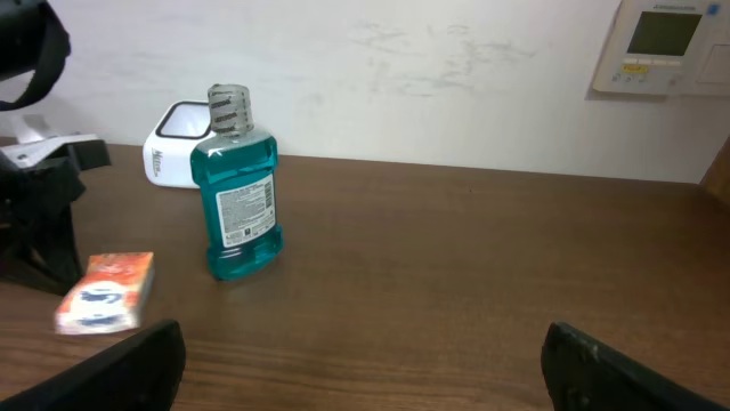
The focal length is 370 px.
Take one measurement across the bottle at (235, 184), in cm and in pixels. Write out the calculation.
Actual span: about 17.4 cm
Opposite edges: (229, 85), (241, 276)
Span in the image = sqrt((241 - 229)^2 + (276 - 85)^2) = 191 px
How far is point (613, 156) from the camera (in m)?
0.630
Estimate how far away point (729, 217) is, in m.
0.536
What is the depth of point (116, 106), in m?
0.609
